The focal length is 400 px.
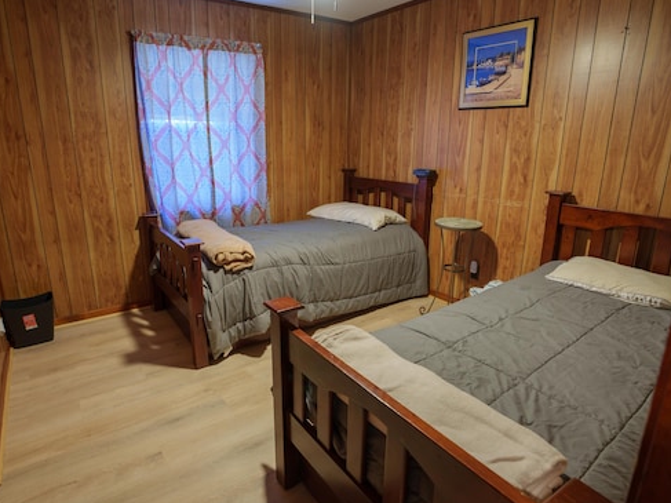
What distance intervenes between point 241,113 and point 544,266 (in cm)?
257

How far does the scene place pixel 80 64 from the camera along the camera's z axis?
268 cm

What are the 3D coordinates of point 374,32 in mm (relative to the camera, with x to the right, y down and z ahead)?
(347, -2026, 3666)

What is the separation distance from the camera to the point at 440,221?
3051 millimetres

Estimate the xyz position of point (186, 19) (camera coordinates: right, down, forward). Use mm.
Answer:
(-1166, -1809, 3006)

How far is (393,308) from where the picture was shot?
11.0 feet

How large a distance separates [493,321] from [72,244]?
2912mm

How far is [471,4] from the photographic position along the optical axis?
2.92 meters

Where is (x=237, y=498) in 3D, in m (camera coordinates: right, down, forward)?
(-0.40, 0.99, 1.62)

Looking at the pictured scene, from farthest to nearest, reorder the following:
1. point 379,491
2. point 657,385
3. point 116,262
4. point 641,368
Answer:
point 116,262, point 641,368, point 379,491, point 657,385

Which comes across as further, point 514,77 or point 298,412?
point 514,77

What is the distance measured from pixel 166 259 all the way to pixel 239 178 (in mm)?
1021

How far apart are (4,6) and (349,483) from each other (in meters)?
3.32

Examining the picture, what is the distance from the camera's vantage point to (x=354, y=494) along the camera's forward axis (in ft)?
4.22

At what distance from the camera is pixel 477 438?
103 cm

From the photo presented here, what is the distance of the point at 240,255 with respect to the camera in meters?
2.48

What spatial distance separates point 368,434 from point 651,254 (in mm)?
2064

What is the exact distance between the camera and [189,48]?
3024 millimetres

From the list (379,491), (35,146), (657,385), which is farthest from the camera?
(35,146)

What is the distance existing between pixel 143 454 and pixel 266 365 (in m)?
0.86

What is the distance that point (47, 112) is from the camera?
2636 millimetres

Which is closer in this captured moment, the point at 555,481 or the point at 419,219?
the point at 555,481
